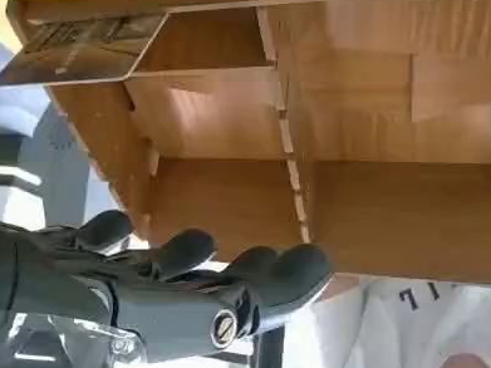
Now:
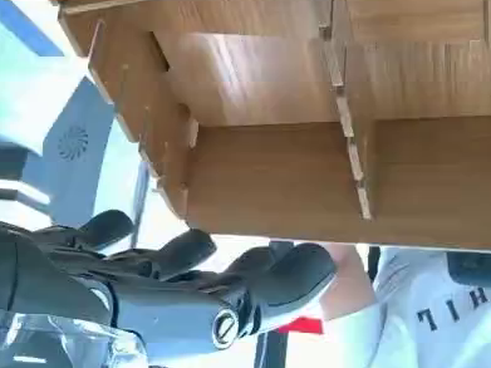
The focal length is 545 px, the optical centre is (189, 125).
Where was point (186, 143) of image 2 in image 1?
[148, 172]
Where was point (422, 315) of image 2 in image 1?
[404, 295]
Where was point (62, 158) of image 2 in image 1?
[53, 148]
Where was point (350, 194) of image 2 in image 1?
[301, 214]
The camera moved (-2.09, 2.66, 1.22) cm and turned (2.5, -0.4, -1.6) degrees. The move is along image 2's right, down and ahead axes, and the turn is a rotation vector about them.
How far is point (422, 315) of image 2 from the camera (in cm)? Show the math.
Same point in image 1: (404, 295)
Lens distortion: small
Without the rotation = (404, 295) rotated by (-2.5, 0.4, 1.6) degrees = (406, 328)
Shift in x = 406 − 422 = -16 px
Pixels from centre = 406 − 189 = 217 px
Depth = (focal length × move right − pixels from centre × move ahead) / shift = (545 × (-2.09) − 217 × 1.22) / (-16) = (-1139.05 − 264.74) / (-16) = -1403.79 / (-16) = 87.7 cm
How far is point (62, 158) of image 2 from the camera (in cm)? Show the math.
Same point in image 1: (53, 148)
Lens distortion: small
Without the rotation = (53, 148) rotated by (-2.5, 0.4, 1.6) degrees = (56, 168)
Shift in y = 168 − 158 = 10 px
Pixels from centre = 168 − 125 = 43 px
Depth = (focal length × move down − pixels from centre × move ahead) / shift = (545 × 2.66 − 43 × 1.22) / 10 = (1449.7 − 52.46) / 10 = 1397.24 / 10 = 139.7 cm
